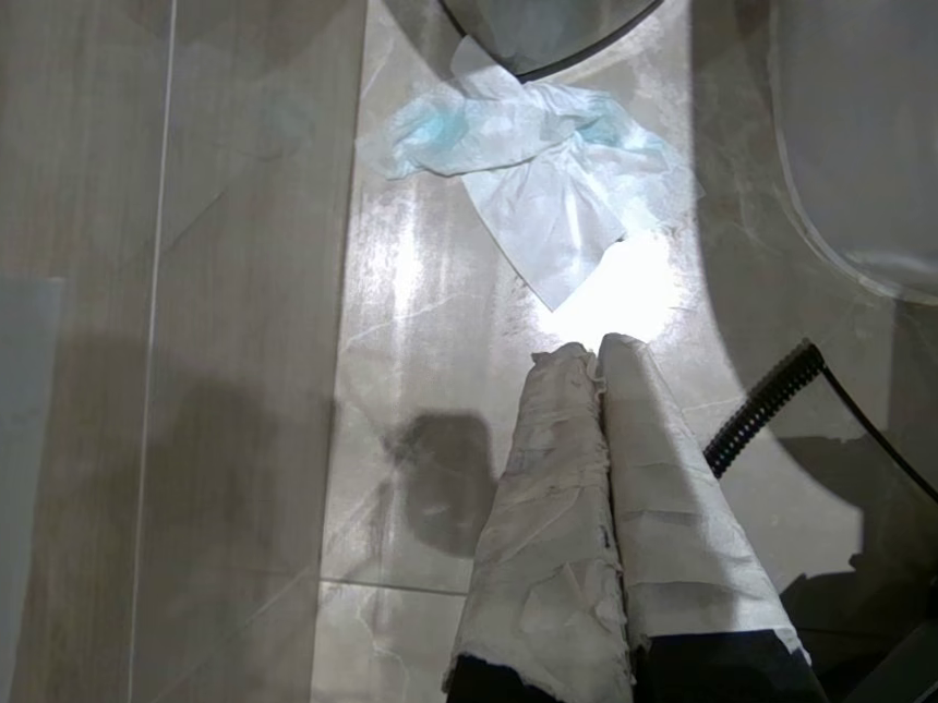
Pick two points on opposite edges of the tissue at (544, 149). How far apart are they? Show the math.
True size: about 13.9 cm
Endpoints: (485, 224), (591, 91)
Size in pixels = sqrt((591 - 485)^2 + (224 - 91)^2) = 170 px
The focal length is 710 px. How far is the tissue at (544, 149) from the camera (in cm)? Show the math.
Distance from the camera = focal length * true size / size in pixels = 710 * 13.9 / 170 = 58.1 cm
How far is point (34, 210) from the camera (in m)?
0.249
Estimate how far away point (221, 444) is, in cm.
40.5
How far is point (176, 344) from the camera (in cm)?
34.6
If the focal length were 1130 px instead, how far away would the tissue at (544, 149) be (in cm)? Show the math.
Distance from the camera = focal length * true size / size in pixels = 1130 * 13.9 / 170 = 92.4 cm
